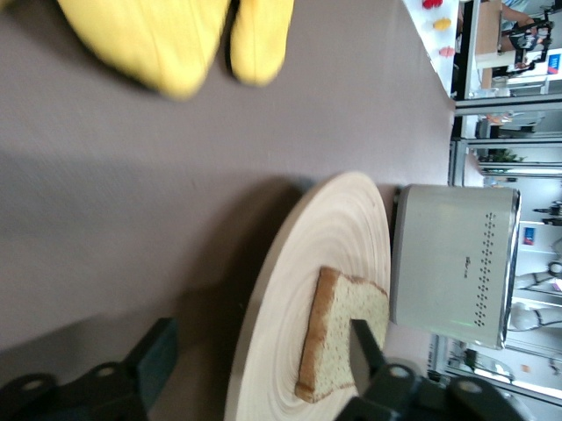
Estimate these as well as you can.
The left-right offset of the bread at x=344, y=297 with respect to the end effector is 2.4 inches right.
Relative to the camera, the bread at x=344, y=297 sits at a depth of 11.1 inches.
